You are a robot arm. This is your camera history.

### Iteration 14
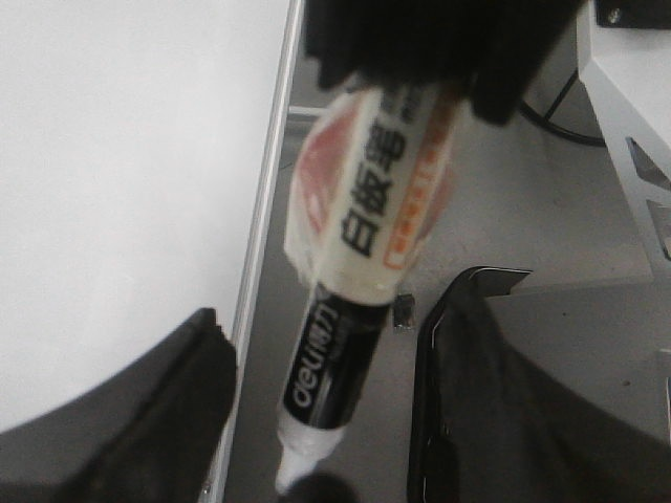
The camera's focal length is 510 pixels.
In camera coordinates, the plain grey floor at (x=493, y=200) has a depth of 121.2 centimeters.

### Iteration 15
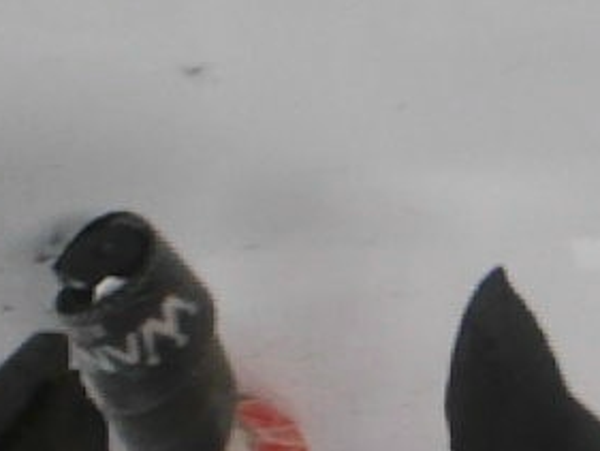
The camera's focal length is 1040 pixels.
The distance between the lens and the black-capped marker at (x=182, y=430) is 14.4 centimeters.
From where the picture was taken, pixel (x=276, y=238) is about 17.5 centimeters away.
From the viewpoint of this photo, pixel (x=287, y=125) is 16.1 centimeters away.
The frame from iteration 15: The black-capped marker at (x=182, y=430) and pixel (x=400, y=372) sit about 6.3 centimeters from each other.
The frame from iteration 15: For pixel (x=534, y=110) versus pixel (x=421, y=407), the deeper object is pixel (x=421, y=407).
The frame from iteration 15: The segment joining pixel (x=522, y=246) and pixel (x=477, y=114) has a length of 2.9 centimeters.
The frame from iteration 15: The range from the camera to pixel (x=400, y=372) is 19.6 centimeters.
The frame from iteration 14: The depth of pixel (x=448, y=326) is 11.2 centimeters.
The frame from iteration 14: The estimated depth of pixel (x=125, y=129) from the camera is 31.5 centimeters.
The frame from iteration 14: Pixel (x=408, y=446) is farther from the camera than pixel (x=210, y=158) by 65.3 centimeters.
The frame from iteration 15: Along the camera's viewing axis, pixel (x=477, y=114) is 16.1 centimeters out.
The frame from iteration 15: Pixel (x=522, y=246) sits 17.9 centimeters from the camera.
